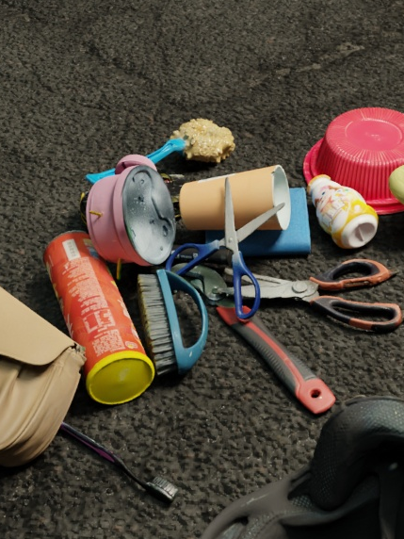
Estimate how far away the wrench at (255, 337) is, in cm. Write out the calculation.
Edges: (194, 270), (329, 409)
Actual span across the line of sight ≈ 21.9 cm
Span in the image = √((329 − 194)² + (409 − 270)²) = 194 px
Focal length ≈ 860 px
Depth = focal length × actual span ÷ span in the image = 860 × 21.9 ÷ 194 = 97.1 cm
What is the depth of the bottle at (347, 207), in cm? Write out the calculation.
Edges: (311, 179), (369, 242)
Actual span across the line of sight ≈ 10.7 cm
Span in the image = √((369 − 311)² + (242 − 179)²) = 86 px
Depth = focal length × actual span ÷ span in the image = 860 × 10.7 ÷ 86 = 107.0 cm
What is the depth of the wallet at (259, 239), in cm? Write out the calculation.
Edges: (205, 231), (309, 226)
Actual span across the line of sight ≈ 13.2 cm
Span in the image = √((309 − 205)² + (231 − 226)²) = 104 px
Depth = focal length × actual span ÷ span in the image = 860 × 13.2 ÷ 104 = 109.2 cm
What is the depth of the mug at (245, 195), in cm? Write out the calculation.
Edges: (180, 212), (289, 194)
Actual span across the line of sight ≈ 13.4 cm
Span in the image = √((289 − 180)² + (212 − 194)²) = 110 px
Depth = focal length × actual span ÷ span in the image = 860 × 13.4 ÷ 110 = 104.8 cm
